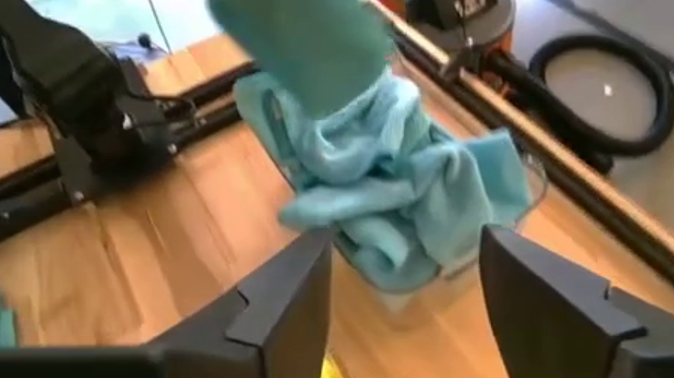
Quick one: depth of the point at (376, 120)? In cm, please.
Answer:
42 cm
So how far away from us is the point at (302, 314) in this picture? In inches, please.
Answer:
3 in
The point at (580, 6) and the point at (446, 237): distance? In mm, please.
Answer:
2092 mm
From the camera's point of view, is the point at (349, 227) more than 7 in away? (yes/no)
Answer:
yes
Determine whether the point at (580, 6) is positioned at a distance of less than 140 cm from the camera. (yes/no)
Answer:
no
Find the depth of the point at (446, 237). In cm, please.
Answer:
37 cm
